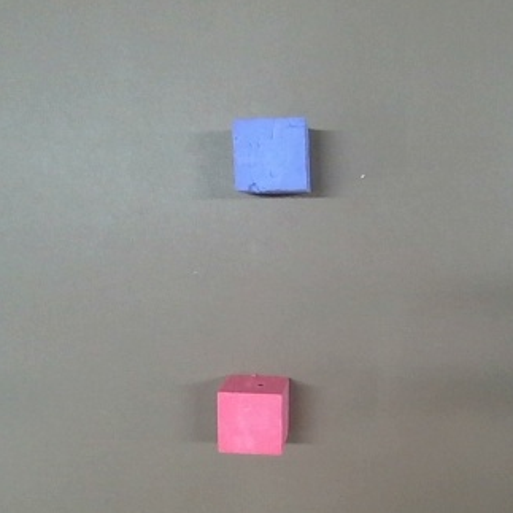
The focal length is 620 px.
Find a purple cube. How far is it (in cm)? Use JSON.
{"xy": [269, 145], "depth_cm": 51.1}
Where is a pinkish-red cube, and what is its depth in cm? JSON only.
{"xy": [251, 399], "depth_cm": 55.9}
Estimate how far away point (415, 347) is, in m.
0.603
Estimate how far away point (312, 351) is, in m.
0.606
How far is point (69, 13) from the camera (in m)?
0.547
